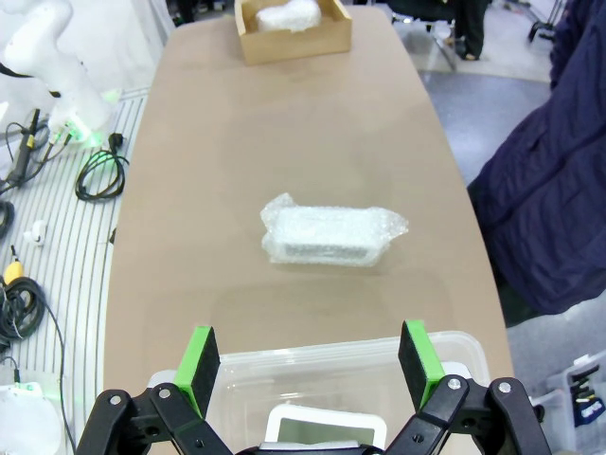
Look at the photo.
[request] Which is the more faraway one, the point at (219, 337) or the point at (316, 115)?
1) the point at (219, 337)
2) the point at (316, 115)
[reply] 2)
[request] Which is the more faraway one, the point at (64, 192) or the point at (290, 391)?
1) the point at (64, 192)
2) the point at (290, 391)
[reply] 1)
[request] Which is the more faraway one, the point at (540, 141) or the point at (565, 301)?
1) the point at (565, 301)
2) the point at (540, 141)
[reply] 1)
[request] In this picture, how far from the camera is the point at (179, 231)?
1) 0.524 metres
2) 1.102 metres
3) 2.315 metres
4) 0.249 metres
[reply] 1)
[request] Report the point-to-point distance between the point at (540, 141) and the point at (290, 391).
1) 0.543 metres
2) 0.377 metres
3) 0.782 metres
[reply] 1)
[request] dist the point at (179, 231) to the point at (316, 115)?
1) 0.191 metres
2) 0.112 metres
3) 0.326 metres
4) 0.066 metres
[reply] 3)
